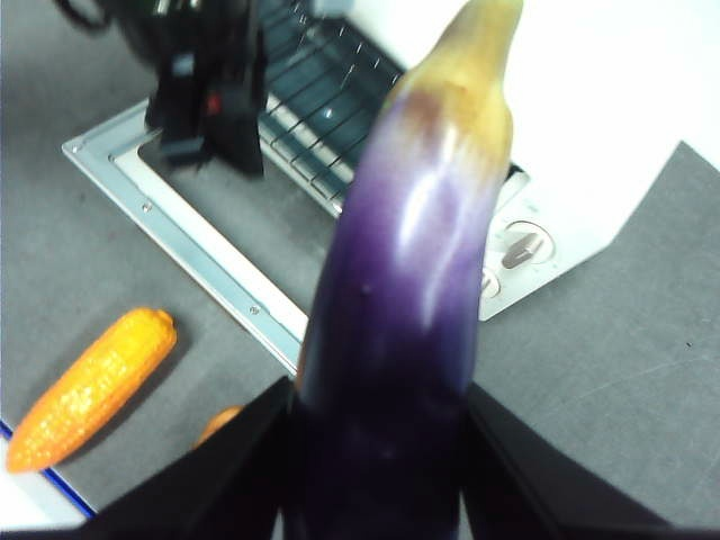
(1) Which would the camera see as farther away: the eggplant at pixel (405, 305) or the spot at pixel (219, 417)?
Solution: spot at pixel (219, 417)
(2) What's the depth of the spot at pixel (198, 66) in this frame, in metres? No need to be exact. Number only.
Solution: 0.26
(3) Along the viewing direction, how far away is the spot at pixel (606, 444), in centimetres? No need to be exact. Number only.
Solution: 49
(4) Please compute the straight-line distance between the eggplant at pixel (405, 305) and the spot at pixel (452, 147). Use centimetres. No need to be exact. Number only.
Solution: 3
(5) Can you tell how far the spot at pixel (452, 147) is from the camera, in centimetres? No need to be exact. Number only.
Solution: 9
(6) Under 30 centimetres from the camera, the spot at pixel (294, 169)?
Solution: no
